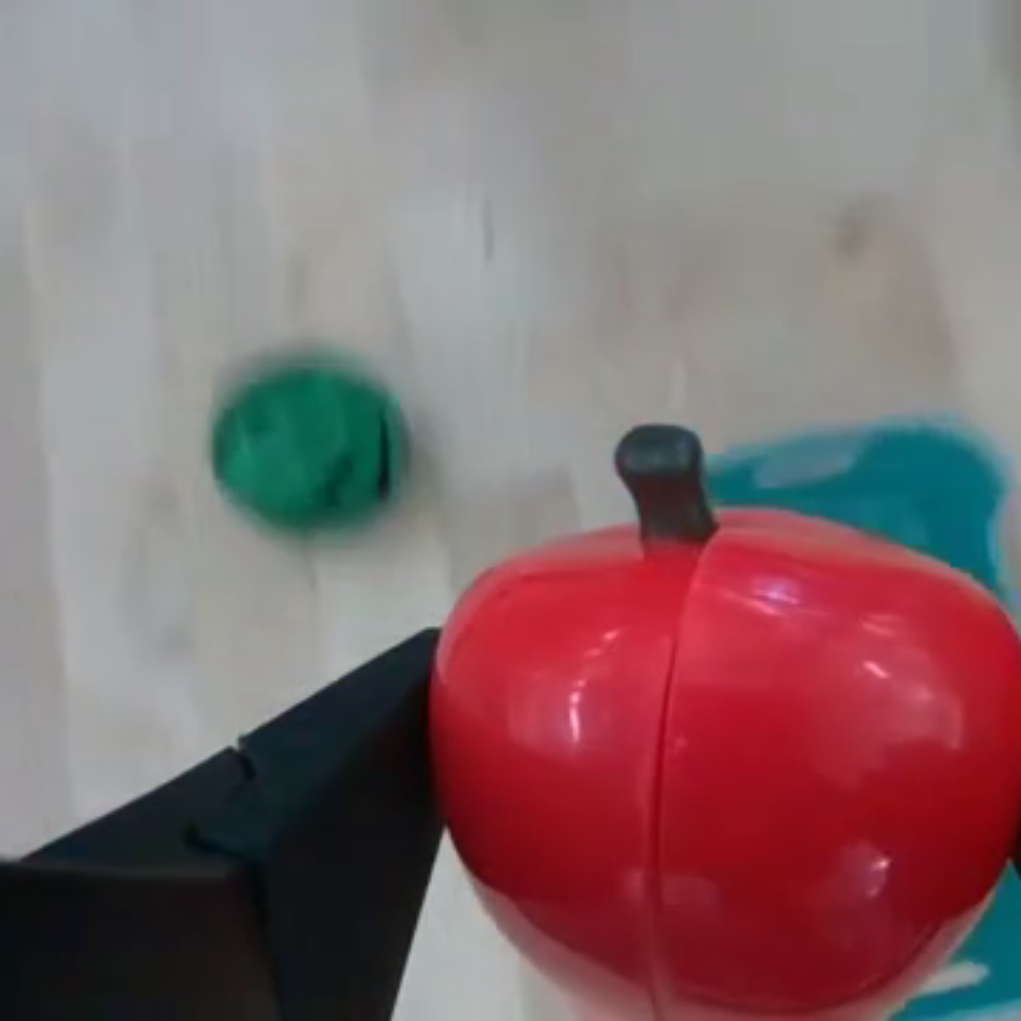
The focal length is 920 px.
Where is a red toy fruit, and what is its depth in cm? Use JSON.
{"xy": [735, 690], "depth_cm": 7.0}
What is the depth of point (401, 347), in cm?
33.0
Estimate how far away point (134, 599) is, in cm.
32.0
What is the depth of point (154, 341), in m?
0.336
